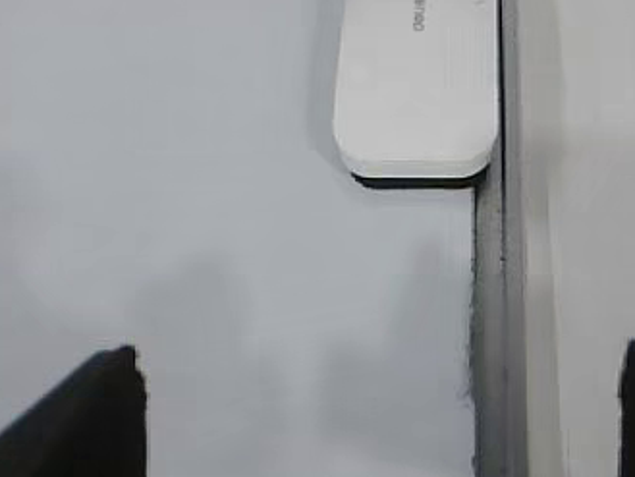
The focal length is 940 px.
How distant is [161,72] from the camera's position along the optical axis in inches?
16.14

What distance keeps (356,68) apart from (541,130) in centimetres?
8.0

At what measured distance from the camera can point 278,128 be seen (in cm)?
38.7

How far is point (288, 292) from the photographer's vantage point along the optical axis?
0.343 m

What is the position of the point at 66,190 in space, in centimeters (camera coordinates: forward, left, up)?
(38.0, 9.8, 1.9)

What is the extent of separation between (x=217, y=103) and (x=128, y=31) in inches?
2.39

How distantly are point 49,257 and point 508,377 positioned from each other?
174mm

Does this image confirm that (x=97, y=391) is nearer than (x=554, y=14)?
Yes

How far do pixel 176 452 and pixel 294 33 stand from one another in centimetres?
19.2

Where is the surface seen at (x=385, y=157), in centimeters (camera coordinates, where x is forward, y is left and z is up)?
(34.0, -2.4, 2.9)

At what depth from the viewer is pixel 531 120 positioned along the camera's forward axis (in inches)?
14.89

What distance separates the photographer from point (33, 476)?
0.289 feet

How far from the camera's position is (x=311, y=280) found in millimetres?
344

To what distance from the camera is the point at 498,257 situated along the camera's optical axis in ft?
1.123

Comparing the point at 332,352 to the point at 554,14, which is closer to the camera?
the point at 332,352

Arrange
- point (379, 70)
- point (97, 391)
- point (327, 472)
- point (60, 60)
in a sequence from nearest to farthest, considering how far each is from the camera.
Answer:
1. point (97, 391)
2. point (327, 472)
3. point (379, 70)
4. point (60, 60)

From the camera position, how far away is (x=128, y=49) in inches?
16.52

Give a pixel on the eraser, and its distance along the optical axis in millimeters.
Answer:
(423, 51), 359 millimeters
